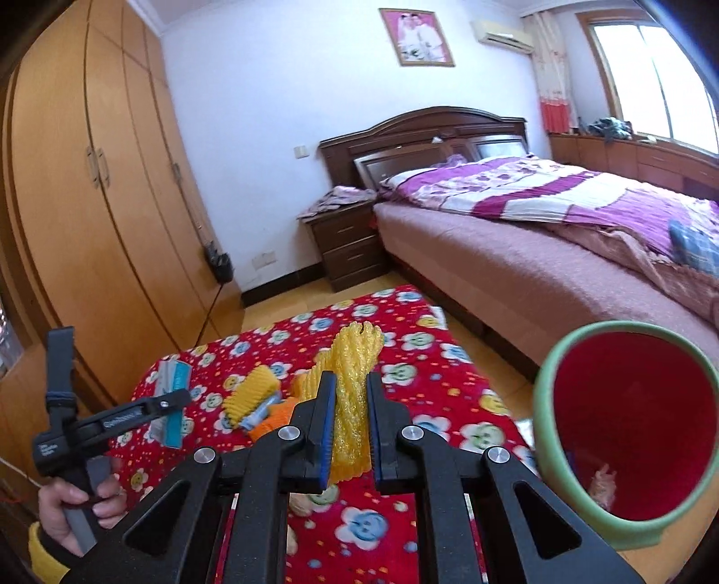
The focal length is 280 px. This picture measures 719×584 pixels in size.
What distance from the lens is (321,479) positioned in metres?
0.061

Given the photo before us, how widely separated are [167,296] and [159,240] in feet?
0.825

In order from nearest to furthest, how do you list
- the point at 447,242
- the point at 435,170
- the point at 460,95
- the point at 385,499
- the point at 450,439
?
1. the point at 385,499
2. the point at 450,439
3. the point at 447,242
4. the point at 435,170
5. the point at 460,95

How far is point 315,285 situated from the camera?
2.039m

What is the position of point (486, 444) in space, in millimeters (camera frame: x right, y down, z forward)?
(110, 113, 190)

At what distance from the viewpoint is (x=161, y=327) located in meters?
0.762

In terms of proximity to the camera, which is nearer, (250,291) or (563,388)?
(563,388)

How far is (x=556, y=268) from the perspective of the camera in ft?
1.891

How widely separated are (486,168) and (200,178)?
200.8 centimetres

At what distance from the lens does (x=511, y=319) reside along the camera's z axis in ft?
2.541

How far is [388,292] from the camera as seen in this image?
472 mm

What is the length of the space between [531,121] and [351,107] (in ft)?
6.613

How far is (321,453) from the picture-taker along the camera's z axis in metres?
0.068

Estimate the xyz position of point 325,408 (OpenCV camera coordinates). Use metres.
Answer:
(-0.009, 0.033, 0.088)

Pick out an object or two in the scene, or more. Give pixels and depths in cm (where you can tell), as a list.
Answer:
- small grey-blue box (259, 413)
- wardrobe (90, 202)
- yellow foam net sleeve (355, 404)
- nightstand (346, 243): 171.8 cm
- bed (539, 252): 66.1 cm

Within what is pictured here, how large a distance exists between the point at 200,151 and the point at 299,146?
27.92 inches

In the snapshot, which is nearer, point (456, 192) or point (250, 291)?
point (456, 192)

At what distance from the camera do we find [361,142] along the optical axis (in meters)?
1.756
